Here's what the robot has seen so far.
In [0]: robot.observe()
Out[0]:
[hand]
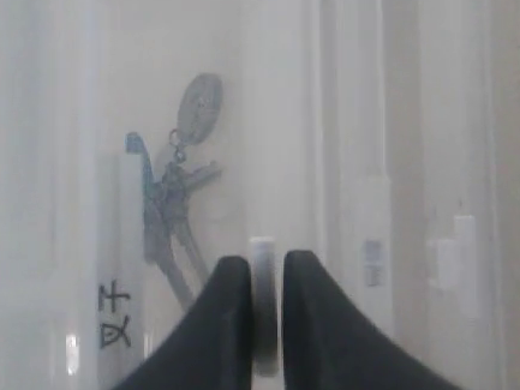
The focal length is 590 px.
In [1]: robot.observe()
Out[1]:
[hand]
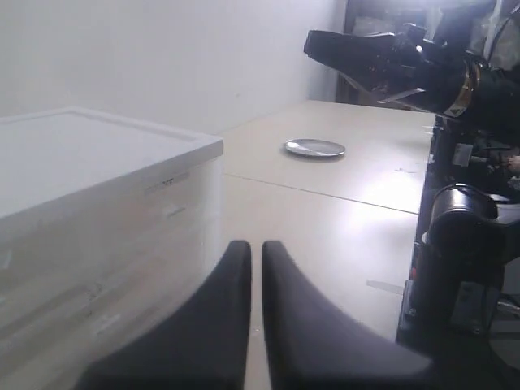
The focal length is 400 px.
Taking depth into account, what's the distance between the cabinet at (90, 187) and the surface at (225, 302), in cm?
around 28.6 cm
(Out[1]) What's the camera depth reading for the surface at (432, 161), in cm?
around 112.0 cm
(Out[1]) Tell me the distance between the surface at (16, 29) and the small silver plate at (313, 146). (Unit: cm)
around 81.3 cm
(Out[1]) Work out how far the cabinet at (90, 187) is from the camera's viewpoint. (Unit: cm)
around 33.1 cm
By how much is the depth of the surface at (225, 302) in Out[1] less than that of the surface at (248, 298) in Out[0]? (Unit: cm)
2.4 cm
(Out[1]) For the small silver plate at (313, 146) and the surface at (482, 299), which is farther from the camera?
the small silver plate at (313, 146)
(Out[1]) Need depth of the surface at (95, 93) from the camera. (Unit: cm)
around 80.4 cm
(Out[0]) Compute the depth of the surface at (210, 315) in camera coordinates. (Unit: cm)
around 9.3 cm
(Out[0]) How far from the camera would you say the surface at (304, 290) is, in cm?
around 9.5 cm
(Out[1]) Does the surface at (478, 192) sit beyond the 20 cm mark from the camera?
yes
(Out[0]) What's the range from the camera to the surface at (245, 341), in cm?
around 9.6 cm
